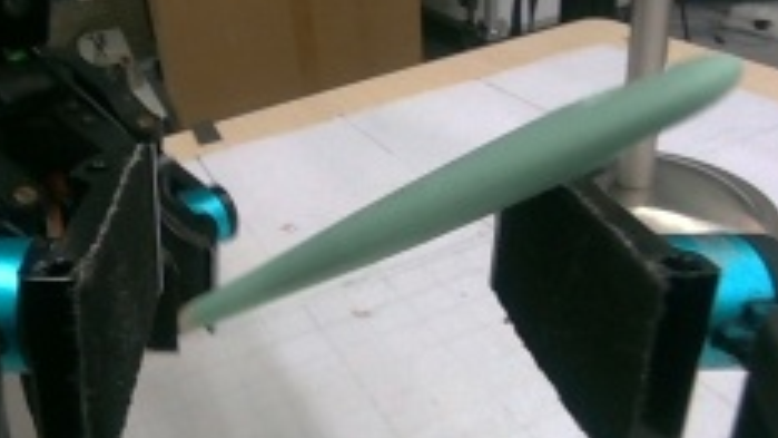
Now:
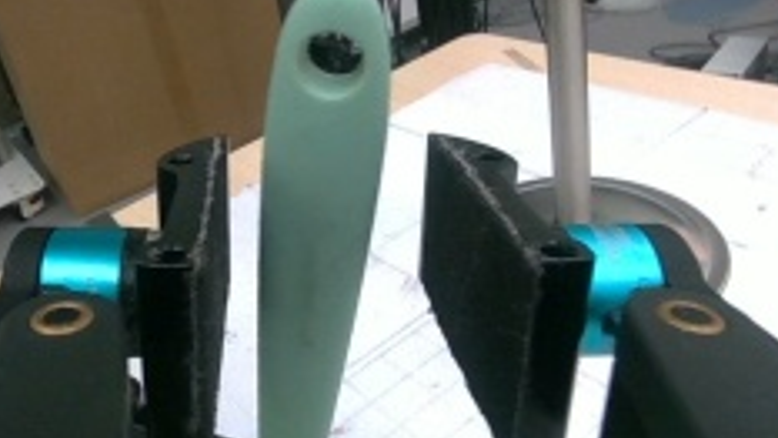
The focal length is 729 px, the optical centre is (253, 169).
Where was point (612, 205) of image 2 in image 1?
[680, 179]
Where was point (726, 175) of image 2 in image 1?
out of view
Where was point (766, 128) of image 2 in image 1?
out of view
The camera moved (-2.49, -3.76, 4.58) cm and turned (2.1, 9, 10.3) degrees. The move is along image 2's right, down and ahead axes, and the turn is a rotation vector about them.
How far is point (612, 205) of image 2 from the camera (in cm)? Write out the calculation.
Same point in image 1: (680, 179)
Lens distortion: small
Without the rotation = (680, 179) rotated by (-2.1, -9, -10.3) degrees = (536, 143)
Shift in x = 536 - 612 = -76 px
Pixels from centre = 536 - 253 = 283 px
Depth = (focal length * move right - pixels from centre * move ahead) / shift = (729 * (-2.49) - 283 * 4.58) / (-76) = (-1815.21 - 1296.14) / (-76) = -3111.35 / (-76) = 40.9 cm
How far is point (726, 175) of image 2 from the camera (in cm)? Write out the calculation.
Same point in image 1: out of view, so can't triangulate
Estimated depth ~ 43.2 cm
